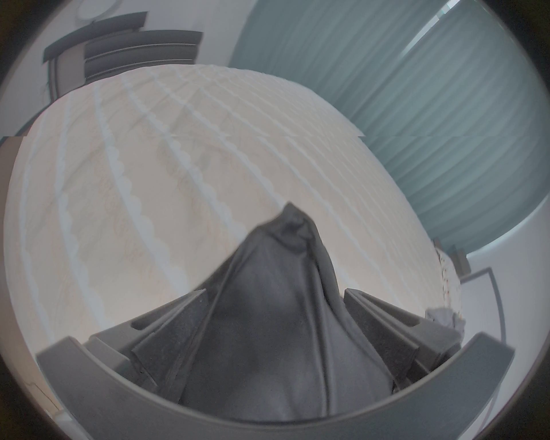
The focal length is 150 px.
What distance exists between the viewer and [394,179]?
104.8 cm

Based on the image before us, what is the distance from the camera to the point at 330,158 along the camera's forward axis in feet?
1.212

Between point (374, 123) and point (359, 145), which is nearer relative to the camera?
point (359, 145)

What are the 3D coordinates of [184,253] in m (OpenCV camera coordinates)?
(-0.081, 0.030, 0.120)

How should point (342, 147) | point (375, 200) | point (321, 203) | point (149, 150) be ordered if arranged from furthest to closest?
point (342, 147), point (375, 200), point (321, 203), point (149, 150)

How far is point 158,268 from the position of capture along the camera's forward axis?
0.104 metres

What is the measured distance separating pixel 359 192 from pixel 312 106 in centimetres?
58.8

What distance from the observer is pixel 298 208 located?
20.3 cm

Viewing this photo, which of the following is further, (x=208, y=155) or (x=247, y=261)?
(x=208, y=155)

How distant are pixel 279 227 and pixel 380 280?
23.9 cm

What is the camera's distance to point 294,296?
0.146 meters

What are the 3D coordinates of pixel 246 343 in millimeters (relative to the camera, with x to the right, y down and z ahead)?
(-24, 107, 106)

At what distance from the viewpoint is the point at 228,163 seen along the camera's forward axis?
19.0 centimetres

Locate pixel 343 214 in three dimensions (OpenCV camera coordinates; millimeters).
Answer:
(132, -11, 269)

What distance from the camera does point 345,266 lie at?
208 mm

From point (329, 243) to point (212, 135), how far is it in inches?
9.58

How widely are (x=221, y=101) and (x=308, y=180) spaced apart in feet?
0.849

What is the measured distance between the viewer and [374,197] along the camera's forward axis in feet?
1.374

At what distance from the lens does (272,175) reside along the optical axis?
221 mm

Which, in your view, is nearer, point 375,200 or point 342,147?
point 375,200

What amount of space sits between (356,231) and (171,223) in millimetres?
296

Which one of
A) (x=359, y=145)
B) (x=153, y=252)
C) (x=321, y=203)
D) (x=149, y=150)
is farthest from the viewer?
(x=359, y=145)

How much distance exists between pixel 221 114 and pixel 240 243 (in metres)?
0.253
